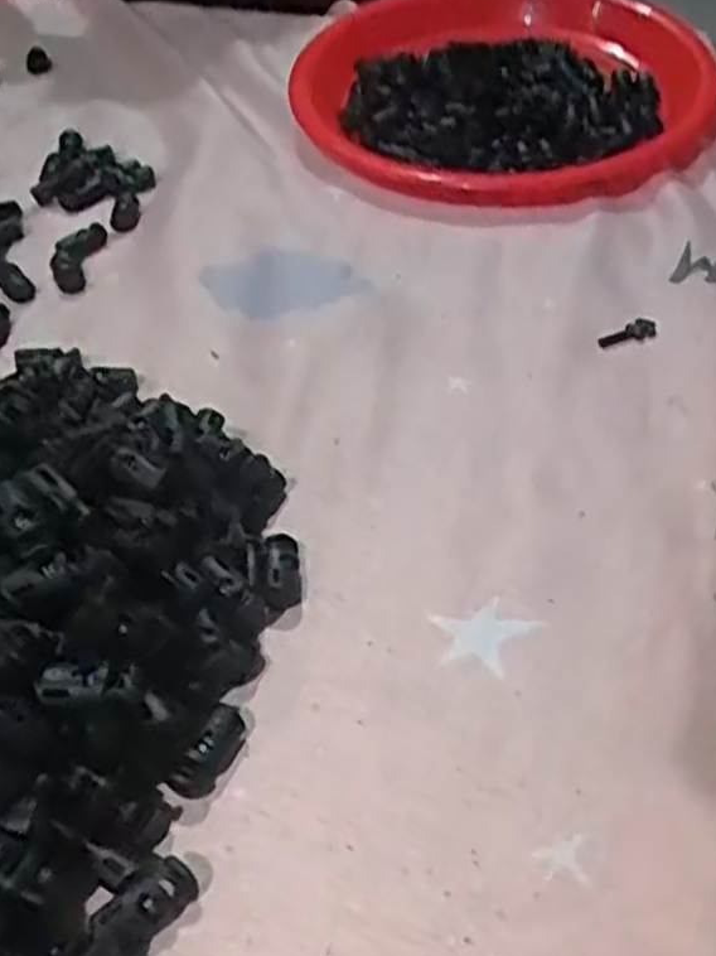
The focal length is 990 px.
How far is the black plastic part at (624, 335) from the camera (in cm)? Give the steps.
Edges: (598, 346), (655, 323)
Physical size ~ 2.9 cm
Size in pixels = sqrt((655 - 598)**2 + (346 - 323)**2) = 61 px
Depth = focal length * physical size / size in pixels = 990 * 2.9 / 61 = 47.1 cm
